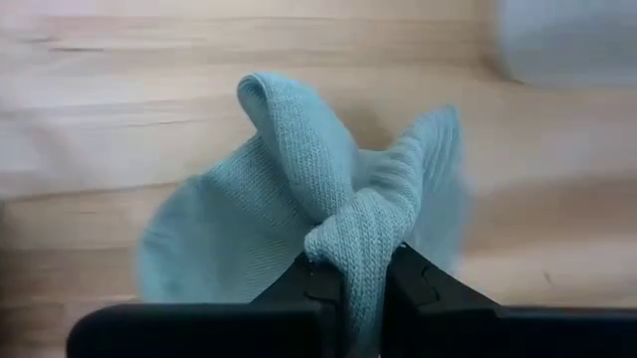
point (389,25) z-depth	16.3 cm
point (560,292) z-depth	19.9 cm
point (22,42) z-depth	14.0 cm
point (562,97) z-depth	18.2 cm
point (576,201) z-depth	19.2 cm
